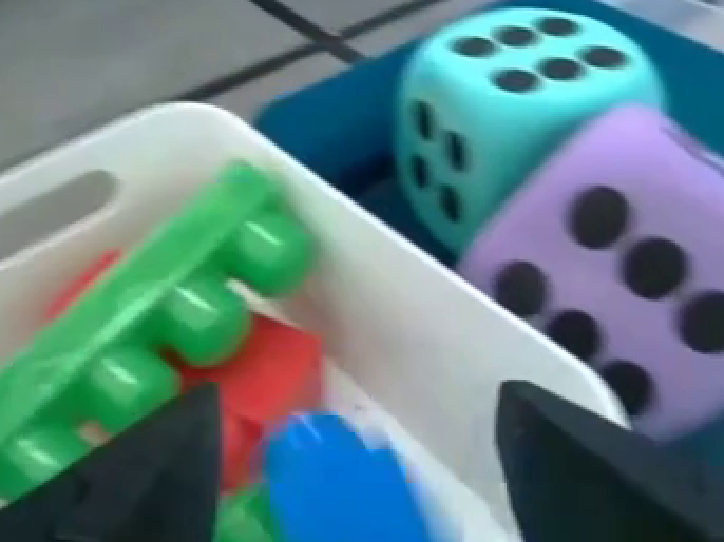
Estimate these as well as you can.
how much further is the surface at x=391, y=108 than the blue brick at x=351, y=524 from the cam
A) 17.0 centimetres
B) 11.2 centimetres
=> A) 17.0 centimetres
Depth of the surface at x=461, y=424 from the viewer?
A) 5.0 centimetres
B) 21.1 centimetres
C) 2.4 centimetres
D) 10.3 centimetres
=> B) 21.1 centimetres
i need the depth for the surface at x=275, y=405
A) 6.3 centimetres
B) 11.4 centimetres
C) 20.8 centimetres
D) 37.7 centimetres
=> C) 20.8 centimetres
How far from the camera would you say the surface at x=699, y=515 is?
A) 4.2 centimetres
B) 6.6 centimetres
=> B) 6.6 centimetres
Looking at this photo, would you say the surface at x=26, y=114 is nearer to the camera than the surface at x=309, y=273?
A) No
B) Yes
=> A) No
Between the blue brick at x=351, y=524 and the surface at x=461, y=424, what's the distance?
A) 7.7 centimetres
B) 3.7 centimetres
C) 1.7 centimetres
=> A) 7.7 centimetres
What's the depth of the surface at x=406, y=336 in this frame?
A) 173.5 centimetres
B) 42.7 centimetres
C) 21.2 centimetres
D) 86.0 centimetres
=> C) 21.2 centimetres
